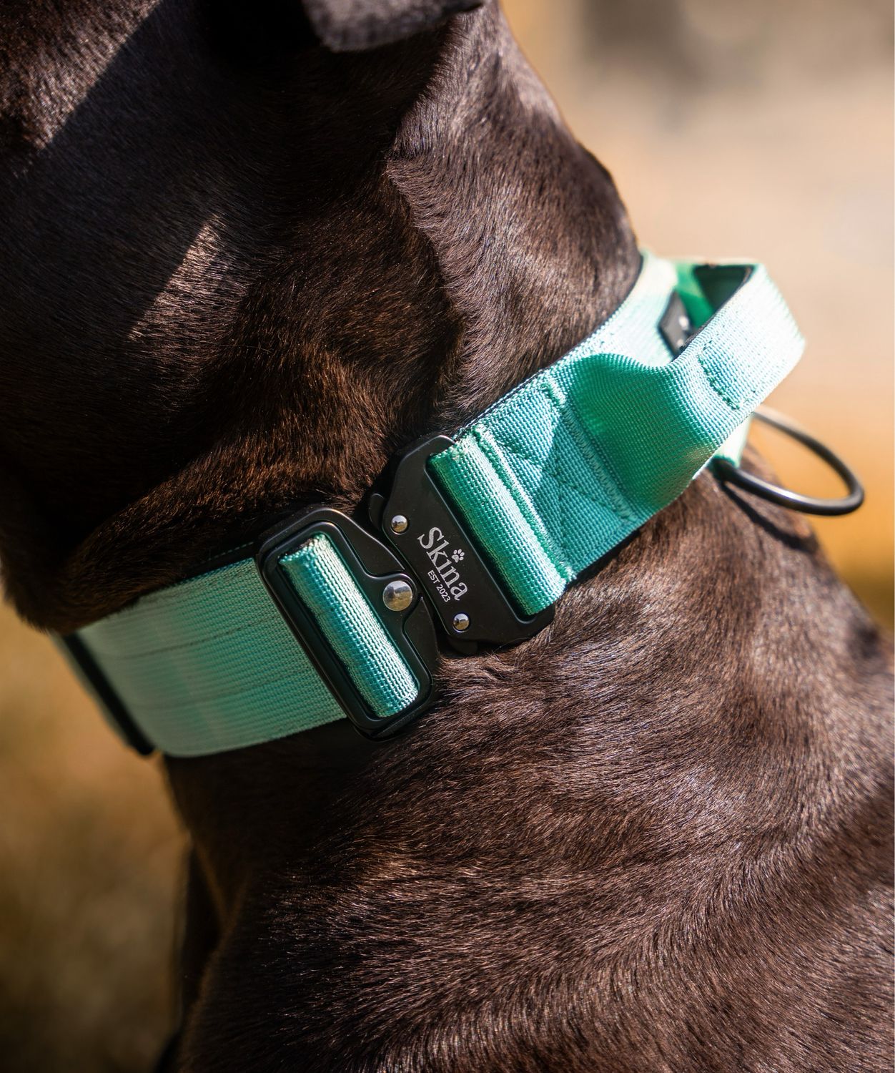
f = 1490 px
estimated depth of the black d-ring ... 41.5 centimetres
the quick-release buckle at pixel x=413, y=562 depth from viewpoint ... 36.0 centimetres
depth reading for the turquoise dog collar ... 36.2 centimetres
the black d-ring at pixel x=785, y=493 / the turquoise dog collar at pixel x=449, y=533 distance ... 10.8 centimetres
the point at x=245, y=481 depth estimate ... 36.4 centimetres
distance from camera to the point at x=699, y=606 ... 39.6 centimetres
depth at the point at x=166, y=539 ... 36.7 centimetres
